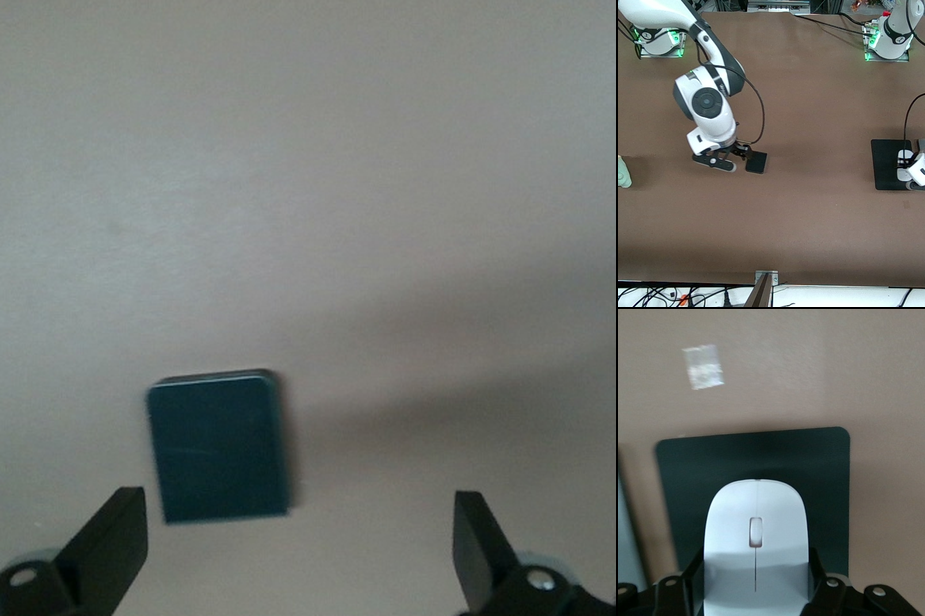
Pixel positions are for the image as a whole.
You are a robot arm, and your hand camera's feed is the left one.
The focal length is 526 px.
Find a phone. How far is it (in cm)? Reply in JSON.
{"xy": [218, 447], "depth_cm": 29.2}
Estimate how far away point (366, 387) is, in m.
0.300
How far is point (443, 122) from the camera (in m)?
0.283
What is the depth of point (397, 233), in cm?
29.0
